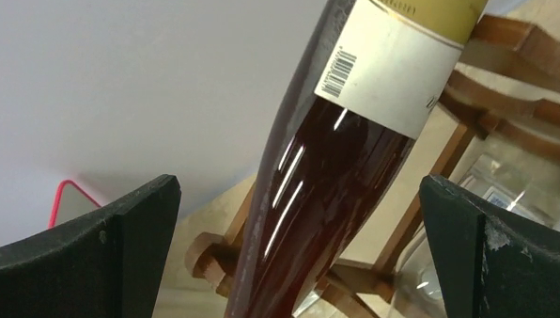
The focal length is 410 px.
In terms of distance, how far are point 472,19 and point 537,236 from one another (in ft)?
0.41

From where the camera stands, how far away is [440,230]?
12.9cm

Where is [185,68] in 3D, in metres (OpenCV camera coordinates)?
(-0.108, -0.104, 0.470)

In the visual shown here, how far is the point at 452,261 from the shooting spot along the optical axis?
11.9 cm

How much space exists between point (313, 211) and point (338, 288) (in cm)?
17.2

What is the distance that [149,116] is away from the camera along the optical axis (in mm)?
534

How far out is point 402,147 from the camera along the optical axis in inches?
7.66

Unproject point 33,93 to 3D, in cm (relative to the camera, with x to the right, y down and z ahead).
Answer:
(-27.8, -7.4, 47.2)

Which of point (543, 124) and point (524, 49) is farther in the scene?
point (543, 124)

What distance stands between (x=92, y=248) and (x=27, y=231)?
32.09 inches

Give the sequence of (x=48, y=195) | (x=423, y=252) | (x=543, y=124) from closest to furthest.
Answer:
1. (x=543, y=124)
2. (x=423, y=252)
3. (x=48, y=195)

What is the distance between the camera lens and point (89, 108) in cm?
50.6

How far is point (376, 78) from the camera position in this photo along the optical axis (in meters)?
0.18

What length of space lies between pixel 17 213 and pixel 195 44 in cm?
49.1

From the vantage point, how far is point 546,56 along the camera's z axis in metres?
0.17

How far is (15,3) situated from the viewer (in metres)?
0.37

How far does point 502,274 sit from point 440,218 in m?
0.04

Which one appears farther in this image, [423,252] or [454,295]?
[423,252]

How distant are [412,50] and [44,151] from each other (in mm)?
545

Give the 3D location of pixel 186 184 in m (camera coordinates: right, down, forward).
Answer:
(-0.158, 0.043, 0.708)

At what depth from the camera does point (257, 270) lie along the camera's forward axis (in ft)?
0.74

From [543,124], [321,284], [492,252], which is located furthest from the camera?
[321,284]

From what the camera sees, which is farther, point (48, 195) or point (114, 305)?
point (48, 195)
